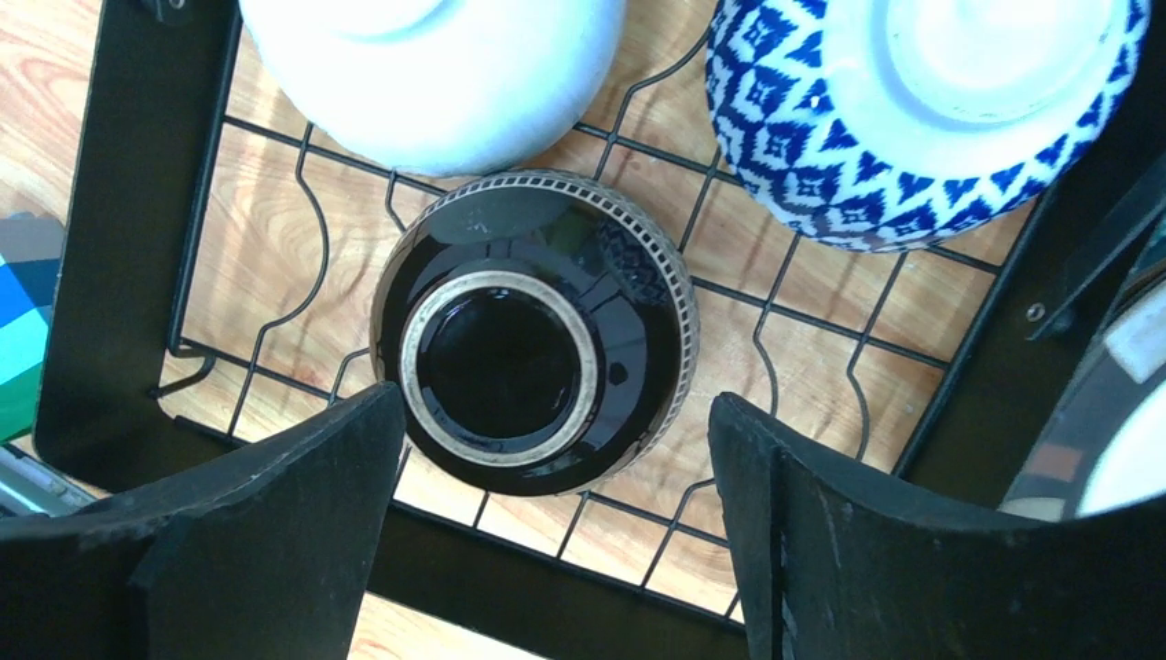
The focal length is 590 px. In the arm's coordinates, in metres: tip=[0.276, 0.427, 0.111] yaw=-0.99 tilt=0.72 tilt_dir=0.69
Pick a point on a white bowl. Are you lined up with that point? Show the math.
White bowl: at (447, 85)
Where the gripper would land if it went straight down: (560, 383)
Offset right in the picture ≈ -0.028 m
Offset up in the picture ≈ 0.079 m
Picture right, in the arm's axes = (cos(yaw), sin(yaw)) = (cos(-0.99), sin(-0.99)) = (0.549, -0.836)
Picture up, in the arm's axes = (-sin(yaw), cos(yaw)) = (0.836, 0.549)
Move = offset right × picture right + offset up × picture up = -0.028 × (0.549, -0.836) + 0.079 × (0.836, 0.549) = (0.051, 0.067) m
New position = tip + move = (0.276, 0.427) + (0.051, 0.067) = (0.327, 0.494) m
Length of the move = √(0.051² + 0.067²) = 0.084 m
Lined up (within 0.02 m)? 0.084 ≥ 0.02, so no
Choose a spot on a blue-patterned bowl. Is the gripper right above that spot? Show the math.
Blue-patterned bowl: at (909, 110)
Where the gripper would land if it went straight down: (560, 383)
Offset right in the picture ≈ 0.086 m
Offset up in the picture ≈ 0.071 m
Picture right, in the arm's axes = (cos(yaw), sin(yaw)) = (cos(-0.99), sin(-0.99)) = (0.549, -0.836)
Picture up, in the arm's axes = (-sin(yaw), cos(yaw)) = (0.836, 0.549)
Move = offset right × picture right + offset up × picture up = 0.086 × (0.549, -0.836) + 0.071 × (0.836, 0.549) = (0.107, -0.033) m
New position = tip + move = (0.276, 0.427) + (0.107, -0.033) = (0.383, 0.394) m
Length of the move = √(0.107² + (-0.033)²) = 0.112 m
Lined up (within 0.02 m)? 0.112 ≥ 0.02, so no
